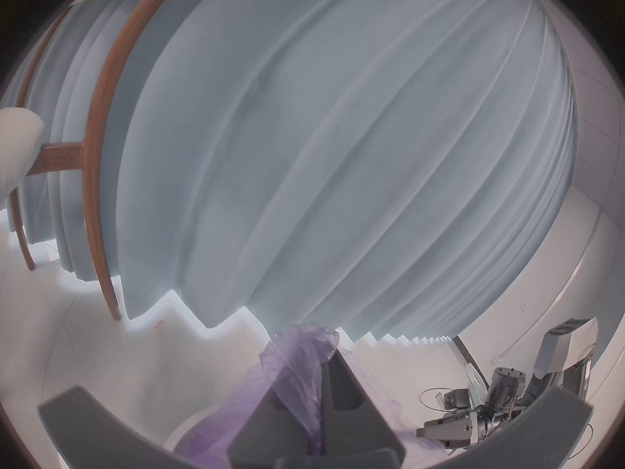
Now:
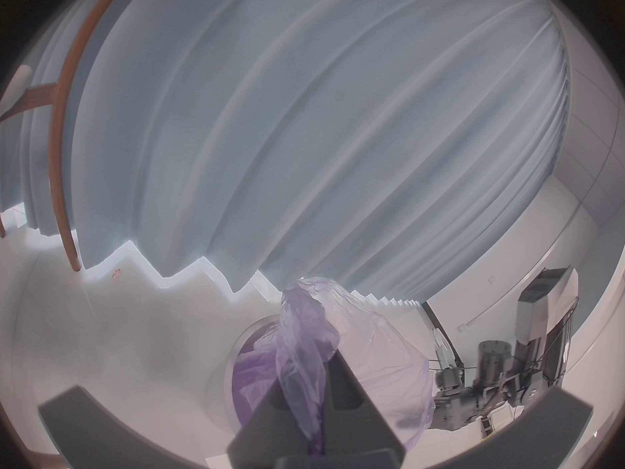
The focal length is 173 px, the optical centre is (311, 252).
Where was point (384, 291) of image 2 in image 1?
[416, 332]
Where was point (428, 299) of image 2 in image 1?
[459, 333]
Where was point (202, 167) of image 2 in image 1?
[255, 241]
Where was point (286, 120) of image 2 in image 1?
[331, 189]
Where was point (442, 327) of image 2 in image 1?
[474, 362]
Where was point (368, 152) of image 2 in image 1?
[406, 211]
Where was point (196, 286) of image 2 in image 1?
[236, 335]
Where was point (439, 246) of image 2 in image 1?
[470, 283]
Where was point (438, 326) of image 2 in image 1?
[470, 361]
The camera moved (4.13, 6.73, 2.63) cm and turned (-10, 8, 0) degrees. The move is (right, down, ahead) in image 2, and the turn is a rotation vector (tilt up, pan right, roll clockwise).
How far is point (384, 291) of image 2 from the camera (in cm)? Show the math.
Same point in image 1: (416, 332)
Lens distortion: too large to triangulate
Estimated depth ~ 103.3 cm
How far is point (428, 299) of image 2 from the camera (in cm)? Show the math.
Same point in image 1: (459, 333)
Lens distortion: too large to triangulate
Estimated depth ~ 185.6 cm
